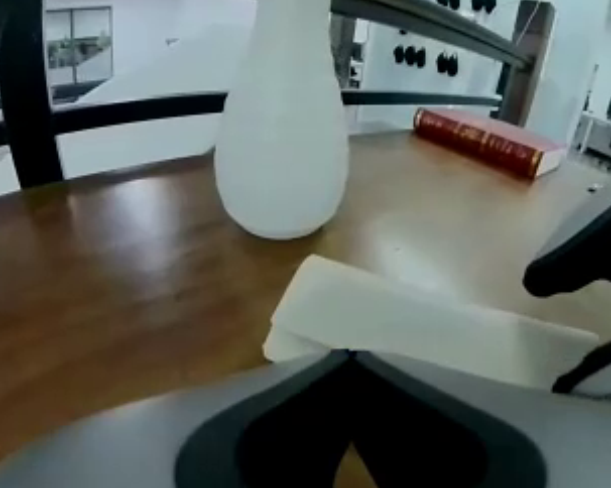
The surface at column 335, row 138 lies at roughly 20.1 cm from the camera.
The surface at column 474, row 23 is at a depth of 61.5 cm.
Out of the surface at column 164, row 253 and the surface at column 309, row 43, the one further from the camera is the surface at column 164, row 253.
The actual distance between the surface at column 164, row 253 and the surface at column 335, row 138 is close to 14.5 cm.
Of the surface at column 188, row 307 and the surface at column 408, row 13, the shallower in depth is the surface at column 188, row 307.
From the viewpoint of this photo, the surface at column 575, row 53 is 203.1 cm away.
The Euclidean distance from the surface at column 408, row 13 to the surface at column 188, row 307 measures 67.1 cm.
